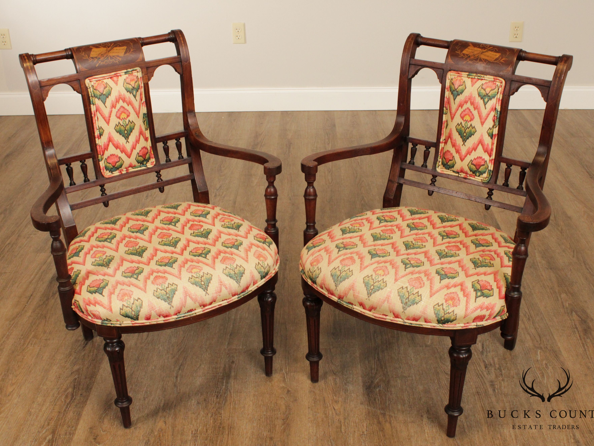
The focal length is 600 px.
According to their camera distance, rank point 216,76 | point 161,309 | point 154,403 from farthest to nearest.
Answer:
point 216,76, point 154,403, point 161,309

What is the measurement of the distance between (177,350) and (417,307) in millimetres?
809

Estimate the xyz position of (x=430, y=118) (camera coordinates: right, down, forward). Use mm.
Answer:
(814, -634, 3645)

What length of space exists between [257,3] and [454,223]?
2459 mm

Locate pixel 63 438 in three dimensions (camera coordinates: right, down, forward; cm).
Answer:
(-59, 54, 150)

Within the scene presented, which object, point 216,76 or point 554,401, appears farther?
point 216,76

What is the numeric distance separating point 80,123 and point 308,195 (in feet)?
8.29

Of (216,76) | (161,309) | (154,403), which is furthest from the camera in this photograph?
(216,76)

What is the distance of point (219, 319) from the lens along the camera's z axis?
194 centimetres

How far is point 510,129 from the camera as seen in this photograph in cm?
345

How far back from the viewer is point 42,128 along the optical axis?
161 centimetres

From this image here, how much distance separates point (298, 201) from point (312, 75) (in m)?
1.35

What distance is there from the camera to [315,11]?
358 centimetres

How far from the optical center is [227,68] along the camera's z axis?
374 cm

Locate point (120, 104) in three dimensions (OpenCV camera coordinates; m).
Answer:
(-0.50, -0.33, 1.68)

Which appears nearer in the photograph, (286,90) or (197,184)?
(197,184)

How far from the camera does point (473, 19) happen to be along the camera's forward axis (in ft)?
11.7

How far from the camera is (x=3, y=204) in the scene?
269cm

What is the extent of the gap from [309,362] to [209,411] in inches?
12.0

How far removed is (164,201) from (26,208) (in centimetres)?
60

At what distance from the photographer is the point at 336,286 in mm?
1422

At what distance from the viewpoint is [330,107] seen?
3.80 meters

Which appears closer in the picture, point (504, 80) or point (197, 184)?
point (504, 80)
